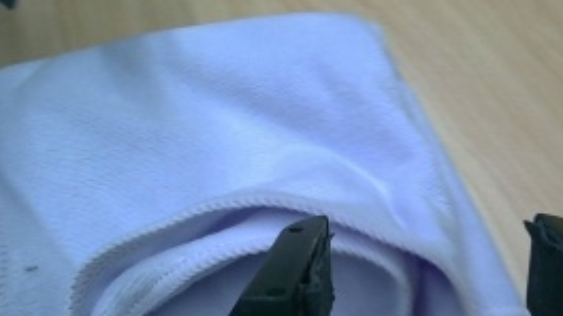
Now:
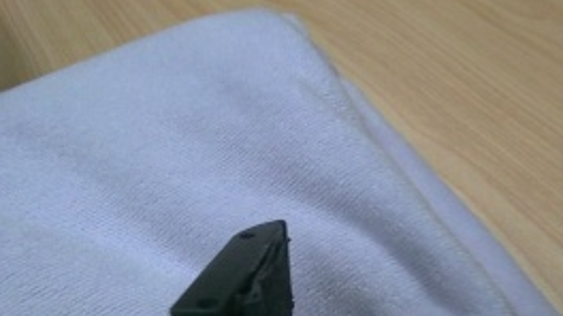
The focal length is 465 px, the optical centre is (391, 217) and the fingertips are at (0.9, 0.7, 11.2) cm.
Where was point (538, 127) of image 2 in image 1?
[551, 153]
